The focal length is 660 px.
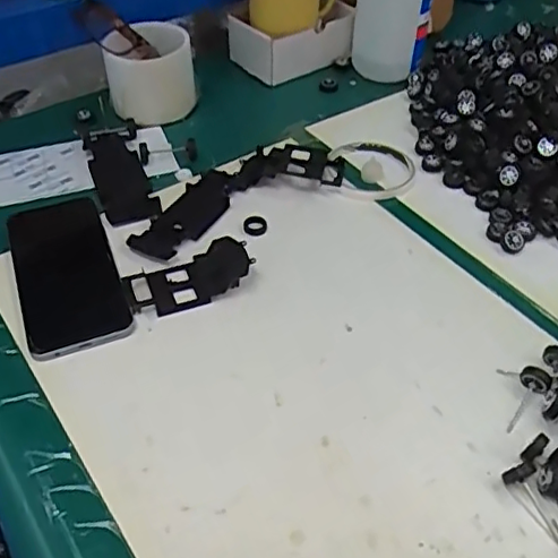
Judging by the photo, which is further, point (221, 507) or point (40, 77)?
point (40, 77)

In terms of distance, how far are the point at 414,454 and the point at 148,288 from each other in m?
0.238

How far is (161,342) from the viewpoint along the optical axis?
0.479 m

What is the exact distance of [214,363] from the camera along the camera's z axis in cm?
46.3

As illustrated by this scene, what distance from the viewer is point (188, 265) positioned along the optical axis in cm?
52.5

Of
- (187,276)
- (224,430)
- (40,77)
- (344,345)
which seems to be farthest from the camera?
(40,77)

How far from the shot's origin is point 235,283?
50.4cm

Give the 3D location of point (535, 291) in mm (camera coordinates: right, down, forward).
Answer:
(205, 10, 527)

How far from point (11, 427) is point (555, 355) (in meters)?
0.365

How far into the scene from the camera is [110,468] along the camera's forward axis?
404 millimetres

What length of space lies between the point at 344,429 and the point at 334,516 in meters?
0.060

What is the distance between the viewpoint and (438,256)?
1.794 feet

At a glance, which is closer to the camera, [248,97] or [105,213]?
[105,213]

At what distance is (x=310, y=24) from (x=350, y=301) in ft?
1.266

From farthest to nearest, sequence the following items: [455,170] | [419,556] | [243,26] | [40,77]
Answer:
[40,77]
[243,26]
[455,170]
[419,556]

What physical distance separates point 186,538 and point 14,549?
0.112 metres

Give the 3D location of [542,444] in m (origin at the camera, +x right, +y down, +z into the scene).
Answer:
(0.159, 0.100, 0.403)

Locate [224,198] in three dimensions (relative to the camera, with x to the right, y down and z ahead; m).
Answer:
(-0.048, -0.071, 0.579)

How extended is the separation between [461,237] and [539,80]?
0.598 feet

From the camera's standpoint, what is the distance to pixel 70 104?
0.688m

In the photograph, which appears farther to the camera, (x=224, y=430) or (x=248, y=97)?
(x=248, y=97)

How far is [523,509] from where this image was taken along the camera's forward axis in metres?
0.389

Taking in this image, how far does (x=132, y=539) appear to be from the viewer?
14.81 inches
